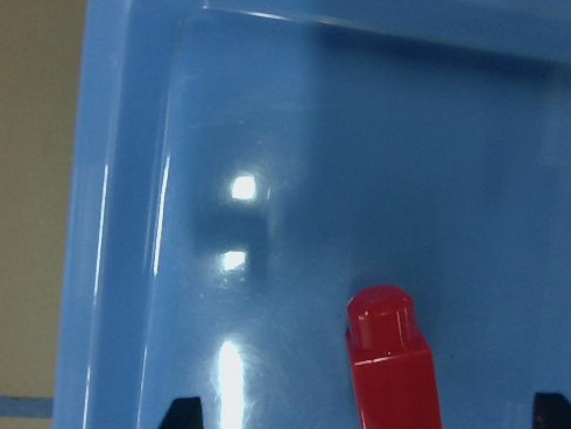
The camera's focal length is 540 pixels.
Query: Tell me the distance between the camera and point column 353, row 190.
A. 21.8 cm B. 32.1 cm
Result: A
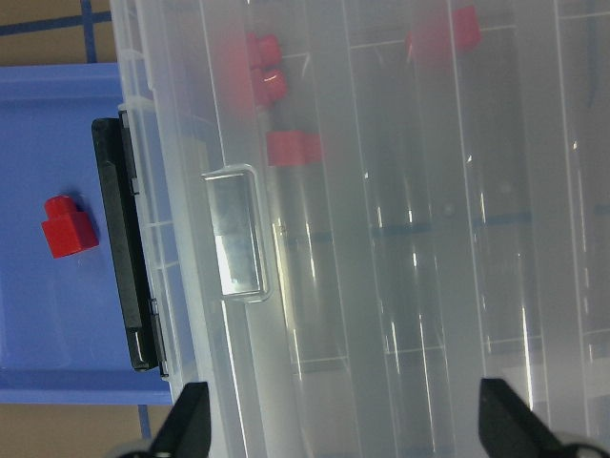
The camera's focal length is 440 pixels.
Query: Tell me the distance between the camera and point column 503, row 407.
A. 12.6 cm B. 6.1 cm C. 53.4 cm D. 26.0 cm
Result: A
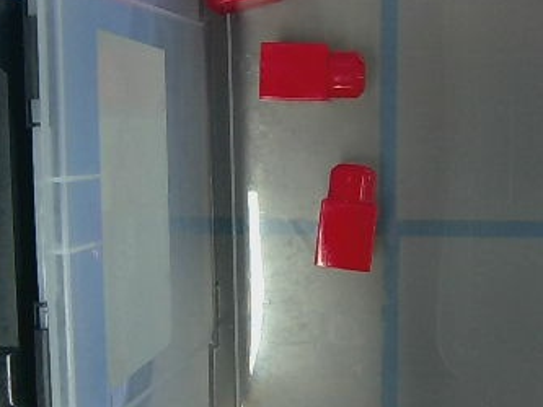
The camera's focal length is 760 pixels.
Query: Tell me the distance between the camera and point column 490, row 48.
A. 183.5 cm B. 88.4 cm C. 42.6 cm
Result: C
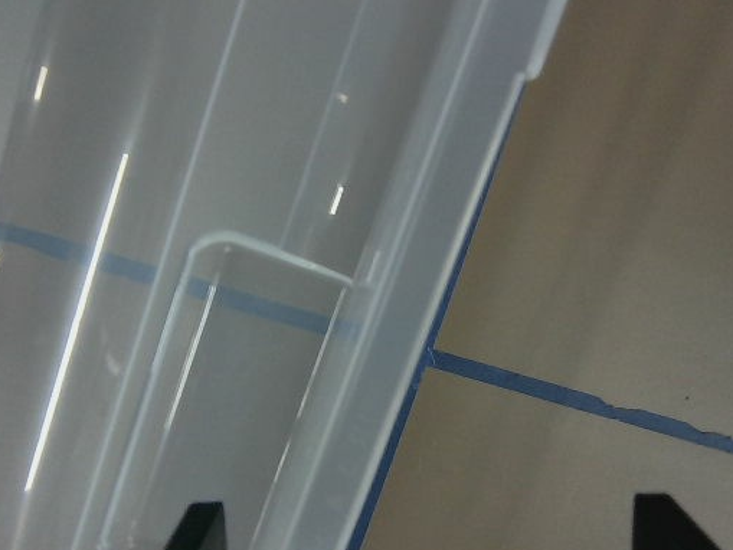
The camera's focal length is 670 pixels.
Query: Tell me the distance between the camera and point column 41, row 275.
A. 20.7 cm B. 86.2 cm C. 33.3 cm D. 53.5 cm
Result: C
